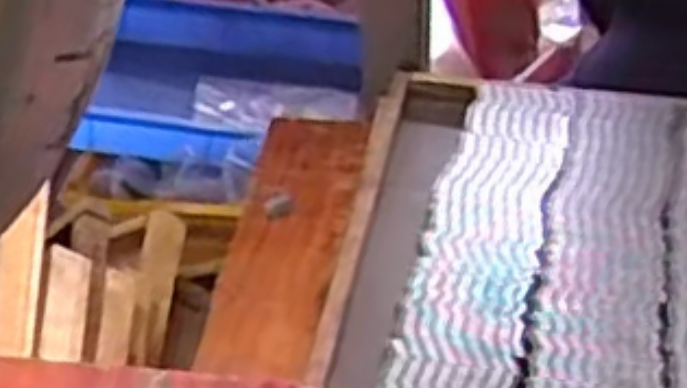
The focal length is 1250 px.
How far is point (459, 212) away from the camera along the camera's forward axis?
0.849m

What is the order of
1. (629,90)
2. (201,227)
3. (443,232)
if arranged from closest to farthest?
(443,232) → (629,90) → (201,227)

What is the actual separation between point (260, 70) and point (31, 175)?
1.227m

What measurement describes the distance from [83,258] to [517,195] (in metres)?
0.299

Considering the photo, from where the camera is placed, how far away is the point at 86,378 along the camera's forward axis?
529 millimetres

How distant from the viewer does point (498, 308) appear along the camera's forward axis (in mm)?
778

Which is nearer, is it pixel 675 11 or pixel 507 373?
pixel 507 373

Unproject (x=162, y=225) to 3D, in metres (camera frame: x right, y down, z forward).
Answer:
(-0.133, 0.023, 0.918)

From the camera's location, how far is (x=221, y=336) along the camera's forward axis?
33.49 inches

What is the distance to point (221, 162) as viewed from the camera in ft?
4.214

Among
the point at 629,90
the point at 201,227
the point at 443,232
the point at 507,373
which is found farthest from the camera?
the point at 201,227

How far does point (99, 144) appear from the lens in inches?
52.32

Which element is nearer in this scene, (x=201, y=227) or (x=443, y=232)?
(x=443, y=232)

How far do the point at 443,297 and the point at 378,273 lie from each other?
0.058m

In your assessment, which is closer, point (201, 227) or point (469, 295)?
point (469, 295)

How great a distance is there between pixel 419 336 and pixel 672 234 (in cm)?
19.3

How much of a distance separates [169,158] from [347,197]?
1.343 ft

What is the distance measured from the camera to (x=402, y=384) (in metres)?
0.732

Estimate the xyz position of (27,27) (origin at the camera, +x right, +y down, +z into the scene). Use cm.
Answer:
(-6.9, -3.6, 27.3)

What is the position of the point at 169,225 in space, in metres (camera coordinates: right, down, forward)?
(-0.127, 0.023, 0.912)

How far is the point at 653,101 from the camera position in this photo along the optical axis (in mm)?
932

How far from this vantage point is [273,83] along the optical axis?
143.8cm

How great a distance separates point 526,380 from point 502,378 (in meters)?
0.014
